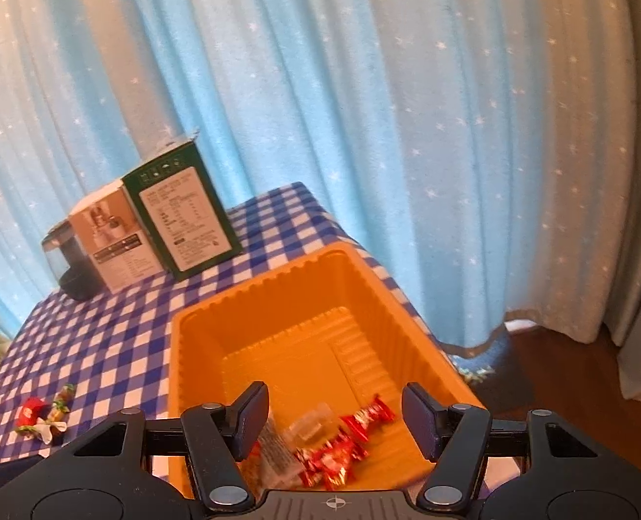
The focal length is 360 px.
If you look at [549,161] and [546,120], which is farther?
[549,161]

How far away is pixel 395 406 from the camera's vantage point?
0.286 meters

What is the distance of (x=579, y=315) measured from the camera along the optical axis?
1008mm

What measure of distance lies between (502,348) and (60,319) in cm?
132.8

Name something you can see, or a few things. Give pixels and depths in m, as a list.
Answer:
- wooden floor (605, 428): 0.778 m
- candies (336, 453): 0.244 m

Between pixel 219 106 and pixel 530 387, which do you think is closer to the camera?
pixel 219 106

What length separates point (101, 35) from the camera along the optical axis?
0.580m

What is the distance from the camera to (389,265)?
39.26 inches

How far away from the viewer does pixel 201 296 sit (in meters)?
0.516

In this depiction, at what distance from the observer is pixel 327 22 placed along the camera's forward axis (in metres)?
0.673

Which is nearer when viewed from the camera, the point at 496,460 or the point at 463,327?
the point at 496,460

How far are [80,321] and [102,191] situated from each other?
0.254 m

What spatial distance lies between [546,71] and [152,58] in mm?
914

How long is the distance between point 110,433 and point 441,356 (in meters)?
0.217

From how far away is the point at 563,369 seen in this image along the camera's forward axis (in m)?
1.006

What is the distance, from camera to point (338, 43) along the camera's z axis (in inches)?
27.34

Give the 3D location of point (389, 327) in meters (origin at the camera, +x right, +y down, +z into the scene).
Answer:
(0.058, 0.056, 0.300)

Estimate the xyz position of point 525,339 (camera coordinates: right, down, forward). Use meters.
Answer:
(0.737, 0.271, 1.156)
